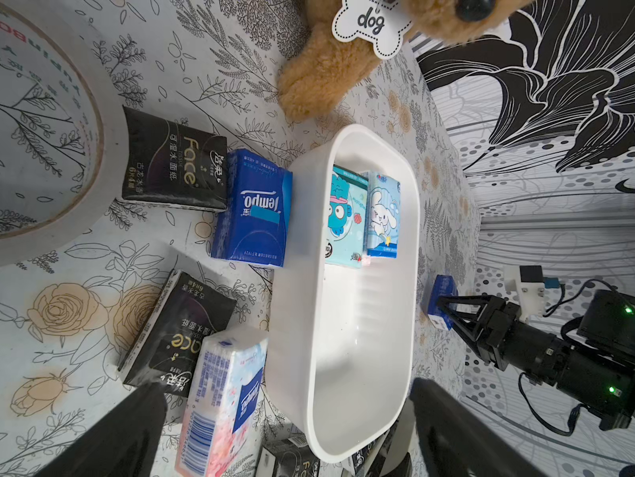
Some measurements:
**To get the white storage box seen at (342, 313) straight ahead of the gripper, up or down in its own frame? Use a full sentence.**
To aim directly at the white storage box seen at (342, 313), the end effector must shift, in its own frame, down.

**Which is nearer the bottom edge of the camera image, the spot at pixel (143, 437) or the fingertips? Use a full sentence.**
The spot at pixel (143, 437) is closer to the bottom edge than the fingertips.

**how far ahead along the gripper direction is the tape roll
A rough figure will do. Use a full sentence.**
The gripper's remaining advance to be level with the tape roll is 8 cm.

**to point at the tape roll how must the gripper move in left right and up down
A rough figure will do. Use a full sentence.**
In the plane at right angles to the fingers, the tool must move to align with the tape roll by 13 cm left and 8 cm up.

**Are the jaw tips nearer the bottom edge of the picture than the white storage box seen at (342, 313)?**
Yes.

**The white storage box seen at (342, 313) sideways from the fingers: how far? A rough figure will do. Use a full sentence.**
Laterally, the white storage box seen at (342, 313) lies away from the gripper tips by 7 cm right.

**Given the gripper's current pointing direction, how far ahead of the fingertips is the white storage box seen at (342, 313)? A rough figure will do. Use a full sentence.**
Measured along the approach axis, the fingertips are short of the white storage box seen at (342, 313) by 18 cm.

